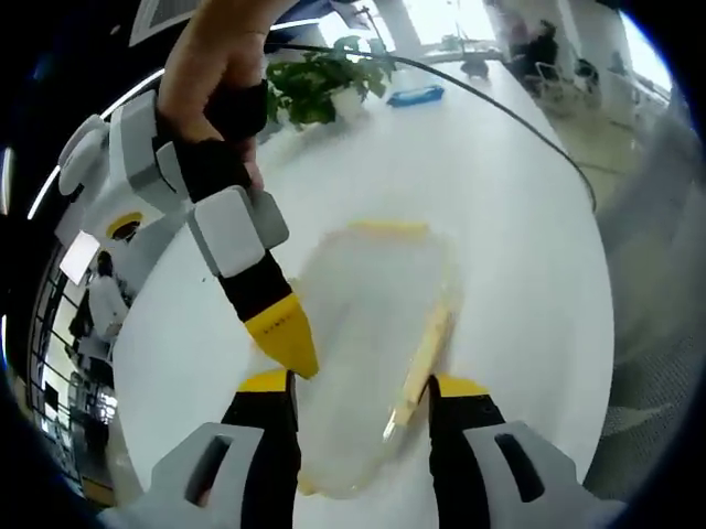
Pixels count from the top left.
**Question:** From where this photo was taken, how far away is the green plant?
**Answer:** Approx. 18.0 inches

**Question:** What is the depth value of pixel (405, 375)?
**Answer:** Approx. 6.5 inches

**Question:** Where in the image can you see a white table?
**Answer:** (519, 220)

